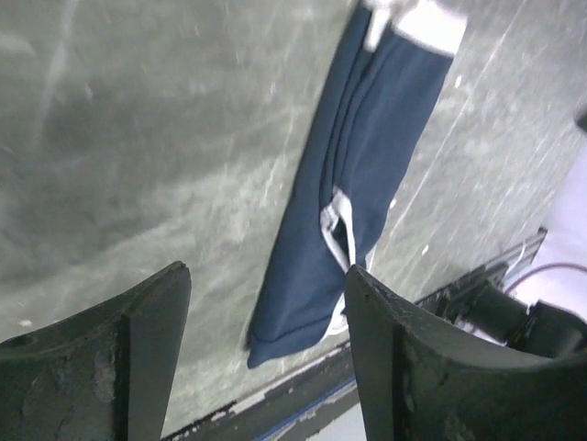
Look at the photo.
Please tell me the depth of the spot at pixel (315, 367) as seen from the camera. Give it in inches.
~13.2 inches

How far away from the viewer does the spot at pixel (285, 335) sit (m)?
~0.251 metres

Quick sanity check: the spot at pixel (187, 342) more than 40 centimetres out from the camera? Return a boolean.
False

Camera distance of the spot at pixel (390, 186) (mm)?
~240 millimetres

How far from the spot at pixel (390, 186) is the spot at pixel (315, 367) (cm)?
~17.7 centimetres

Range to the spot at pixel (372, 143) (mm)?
~213 millimetres

